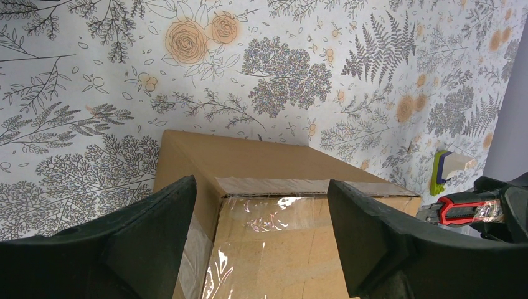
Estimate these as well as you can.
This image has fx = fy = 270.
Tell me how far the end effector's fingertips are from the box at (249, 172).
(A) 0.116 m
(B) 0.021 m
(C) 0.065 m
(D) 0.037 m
D
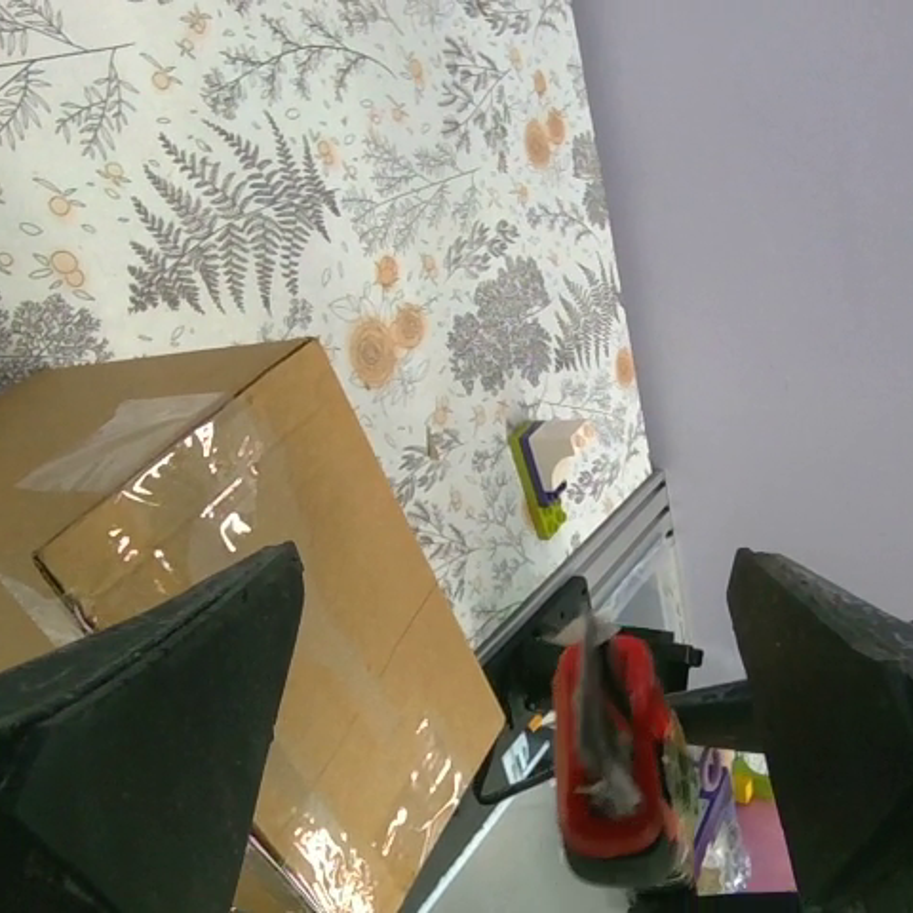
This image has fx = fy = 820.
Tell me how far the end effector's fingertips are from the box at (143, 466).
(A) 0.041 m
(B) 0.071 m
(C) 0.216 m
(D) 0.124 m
D
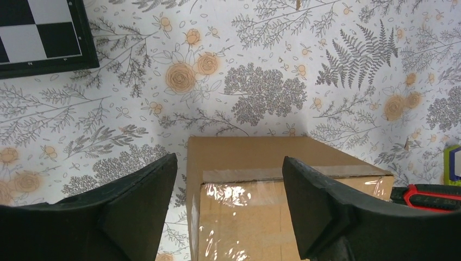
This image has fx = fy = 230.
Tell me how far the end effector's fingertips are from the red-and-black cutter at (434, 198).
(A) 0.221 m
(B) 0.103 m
A
